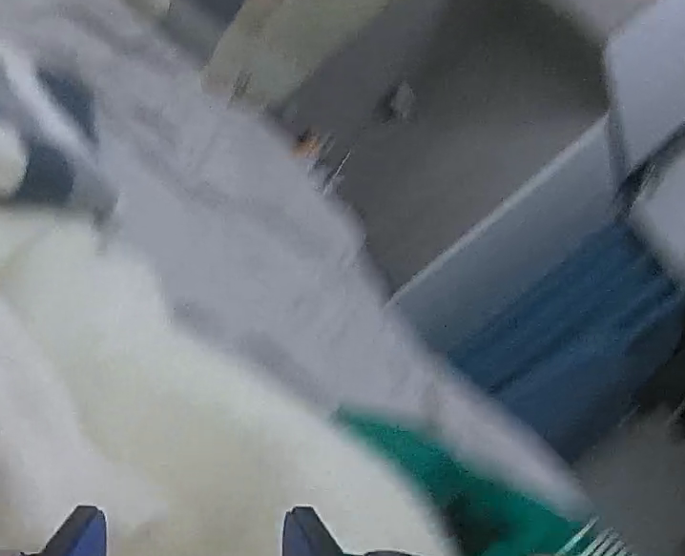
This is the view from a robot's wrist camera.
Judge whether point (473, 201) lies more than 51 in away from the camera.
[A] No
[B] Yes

B

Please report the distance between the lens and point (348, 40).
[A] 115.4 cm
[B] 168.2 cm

B

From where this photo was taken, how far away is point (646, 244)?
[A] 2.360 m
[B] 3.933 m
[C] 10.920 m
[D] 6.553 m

A

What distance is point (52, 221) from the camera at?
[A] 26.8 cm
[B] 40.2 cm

B

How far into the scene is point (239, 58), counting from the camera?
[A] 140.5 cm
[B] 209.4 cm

A

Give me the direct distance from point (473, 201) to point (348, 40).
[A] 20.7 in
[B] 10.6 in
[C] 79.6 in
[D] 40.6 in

A

